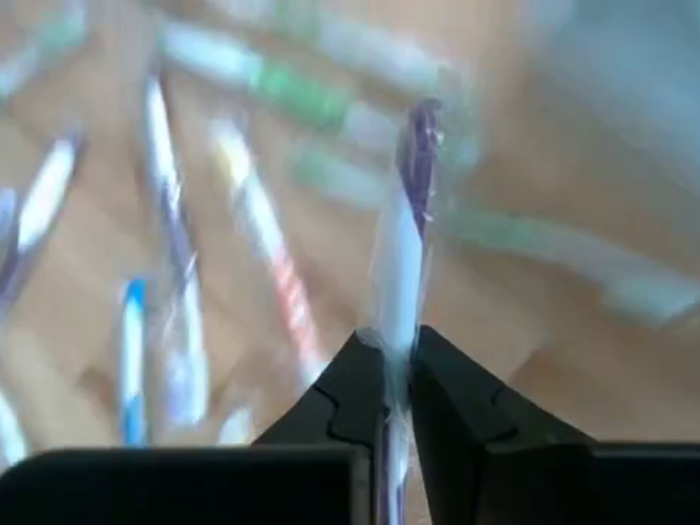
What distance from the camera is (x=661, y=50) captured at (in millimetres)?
205

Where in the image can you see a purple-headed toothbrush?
(410, 204)

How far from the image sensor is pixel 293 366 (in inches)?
9.08

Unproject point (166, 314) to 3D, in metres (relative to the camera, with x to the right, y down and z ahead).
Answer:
(-0.095, 0.027, 0.246)

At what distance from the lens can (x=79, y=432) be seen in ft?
0.827

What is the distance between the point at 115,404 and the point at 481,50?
0.259 metres

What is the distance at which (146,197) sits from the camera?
254 millimetres

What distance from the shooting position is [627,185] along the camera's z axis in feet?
0.676

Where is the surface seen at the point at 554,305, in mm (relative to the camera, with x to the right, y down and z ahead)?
(92, 19, 209)

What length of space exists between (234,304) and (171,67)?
0.442 ft

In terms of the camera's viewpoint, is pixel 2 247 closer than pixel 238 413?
No

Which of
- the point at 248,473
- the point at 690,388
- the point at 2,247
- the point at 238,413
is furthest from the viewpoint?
the point at 2,247

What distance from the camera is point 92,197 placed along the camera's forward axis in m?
0.261

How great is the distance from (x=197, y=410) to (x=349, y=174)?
5.57 inches

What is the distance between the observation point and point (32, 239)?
10.41 inches

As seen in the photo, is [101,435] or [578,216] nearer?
[578,216]

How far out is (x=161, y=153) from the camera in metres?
0.254

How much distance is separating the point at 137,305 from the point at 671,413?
0.848 ft
